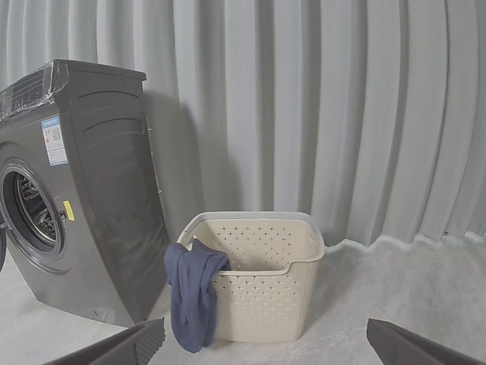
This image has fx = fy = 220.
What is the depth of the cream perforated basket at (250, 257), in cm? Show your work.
Actual size ~ 41.8 cm
Opposite edges: (250, 341), (251, 212)
Size in pixels = sqrt((251 - 250)**2 + (341 - 212)**2) = 129 px
Depth = focal length * actual size / size in pixels = 220 * 41.8 / 129 = 71.3 cm
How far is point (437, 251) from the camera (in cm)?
103.6
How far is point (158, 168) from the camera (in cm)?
91.6
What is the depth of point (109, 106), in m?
0.513
